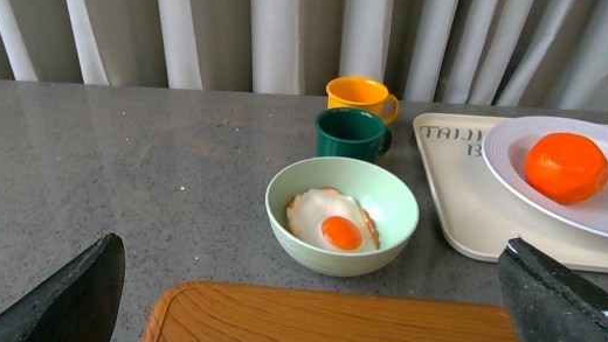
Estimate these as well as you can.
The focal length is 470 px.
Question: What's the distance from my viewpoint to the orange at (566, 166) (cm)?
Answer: The orange at (566, 166) appears at a camera distance of 45.3 cm.

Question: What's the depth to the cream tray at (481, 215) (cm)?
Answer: In this image, the depth of the cream tray at (481, 215) is roughly 46.6 cm.

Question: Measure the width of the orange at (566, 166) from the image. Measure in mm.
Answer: The breadth of the orange at (566, 166) is about 72 mm.

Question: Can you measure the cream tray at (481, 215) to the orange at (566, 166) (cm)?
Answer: Straight-line distance, the cream tray at (481, 215) to the orange at (566, 166): 9.3 cm.

